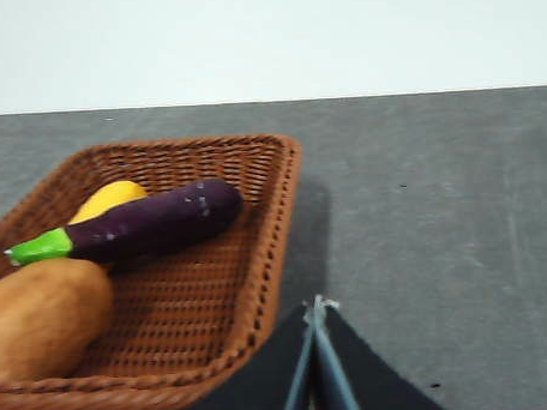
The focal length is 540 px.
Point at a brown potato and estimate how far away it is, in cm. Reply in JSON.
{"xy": [31, 323], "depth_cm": 27.0}
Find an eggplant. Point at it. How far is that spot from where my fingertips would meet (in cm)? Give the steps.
Where the fingertips would meet: at (319, 314), depth ≈ 13.4 cm
Eggplant: at (162, 223), depth ≈ 36.6 cm
Forward = object depth − fingertip depth = 36.6 − 13.4 = 23.2 cm
Right of the fingertips ≈ -10.7 cm
Down from the fingertips ≈ -1.7 cm
Total distance = √(forward² + right² + down²) = √(23.2² + (-10.7)² + (-1.7)²) = 25.6 cm
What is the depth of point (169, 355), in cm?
31.4
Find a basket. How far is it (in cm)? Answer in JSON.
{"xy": [194, 308], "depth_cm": 35.0}
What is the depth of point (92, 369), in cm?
30.8
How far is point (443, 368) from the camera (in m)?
0.31
